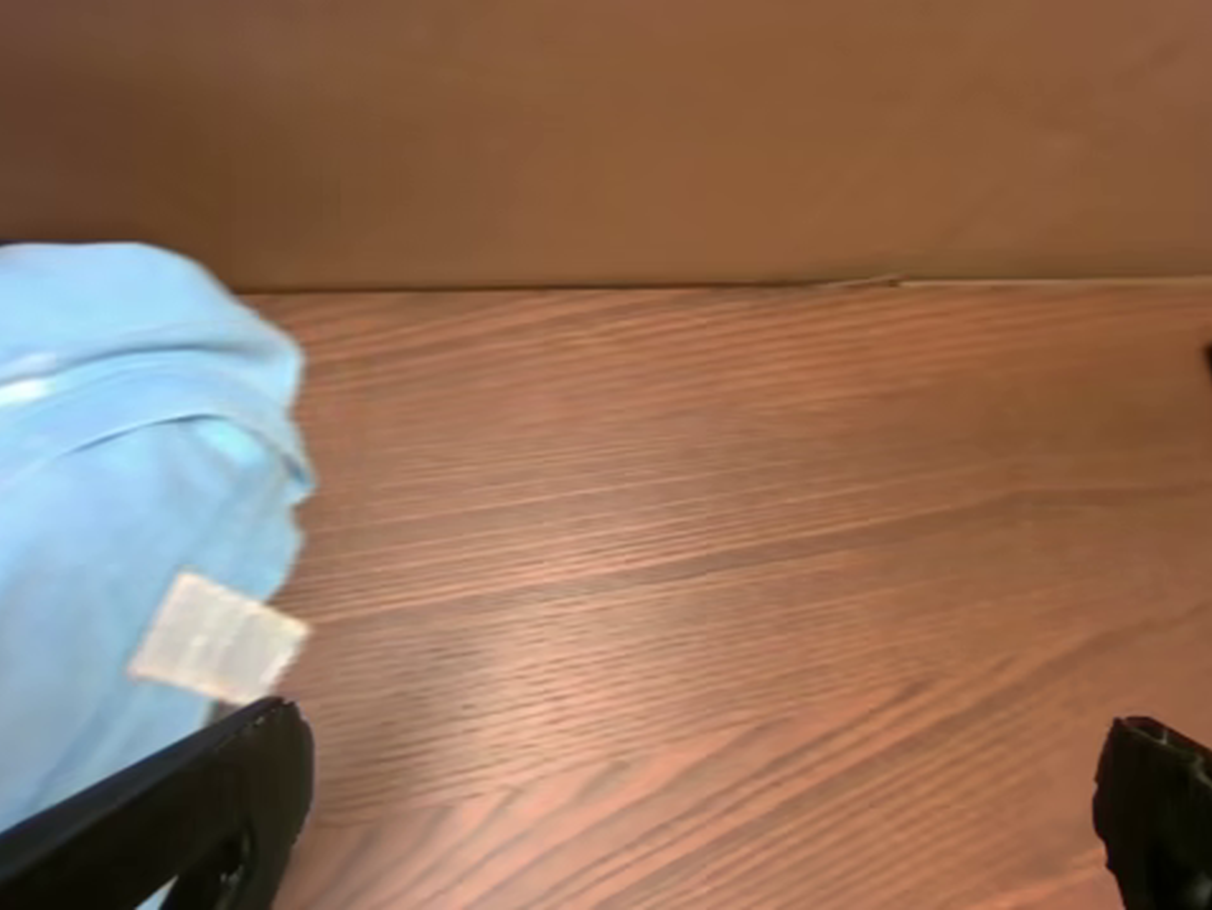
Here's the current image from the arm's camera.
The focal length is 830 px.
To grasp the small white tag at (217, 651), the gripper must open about 0.027 meters.
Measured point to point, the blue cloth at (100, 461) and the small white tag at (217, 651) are 0.058 meters apart.
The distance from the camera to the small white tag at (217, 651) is 0.220 meters.
